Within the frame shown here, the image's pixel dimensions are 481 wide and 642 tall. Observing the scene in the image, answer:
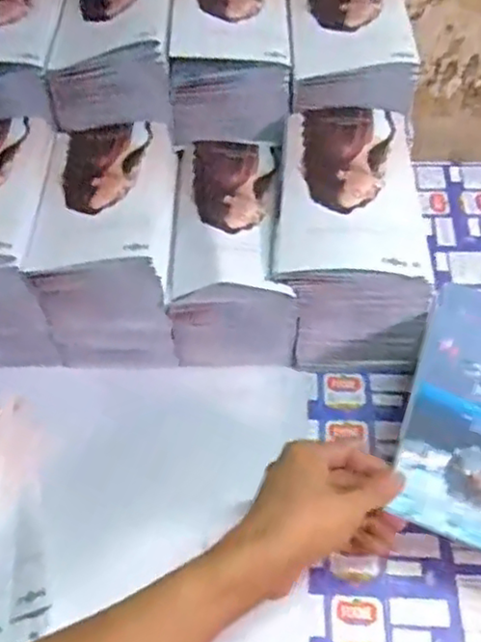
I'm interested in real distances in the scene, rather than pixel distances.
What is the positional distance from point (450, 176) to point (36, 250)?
18.51 inches

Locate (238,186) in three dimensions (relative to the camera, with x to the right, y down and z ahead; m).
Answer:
(-0.002, -0.116, 0.570)

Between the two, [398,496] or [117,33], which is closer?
[398,496]

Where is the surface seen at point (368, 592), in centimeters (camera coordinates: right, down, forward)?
(9.3, 19.7, 47.1)

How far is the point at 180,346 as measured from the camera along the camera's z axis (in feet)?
1.891

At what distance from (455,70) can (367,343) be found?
38.3 cm

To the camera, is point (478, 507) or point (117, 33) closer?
point (478, 507)

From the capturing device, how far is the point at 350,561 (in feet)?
1.586

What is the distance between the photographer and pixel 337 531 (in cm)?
38.7

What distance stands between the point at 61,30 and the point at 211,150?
17.0 cm

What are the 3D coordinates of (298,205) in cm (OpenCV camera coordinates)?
(4.6, -9.3, 53.2)

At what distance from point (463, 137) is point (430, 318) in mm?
460

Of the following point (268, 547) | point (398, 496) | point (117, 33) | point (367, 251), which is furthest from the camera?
point (117, 33)

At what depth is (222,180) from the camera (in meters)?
0.573

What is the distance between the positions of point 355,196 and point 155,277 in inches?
6.73

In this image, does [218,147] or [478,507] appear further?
[218,147]

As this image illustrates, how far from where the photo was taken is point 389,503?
43.0 centimetres

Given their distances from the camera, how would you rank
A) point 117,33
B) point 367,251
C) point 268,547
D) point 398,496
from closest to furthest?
point 268,547
point 398,496
point 367,251
point 117,33

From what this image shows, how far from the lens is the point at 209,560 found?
1.181ft

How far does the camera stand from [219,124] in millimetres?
604

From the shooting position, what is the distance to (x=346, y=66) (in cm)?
57.1

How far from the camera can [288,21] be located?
603 millimetres

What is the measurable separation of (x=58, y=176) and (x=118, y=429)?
0.228 metres
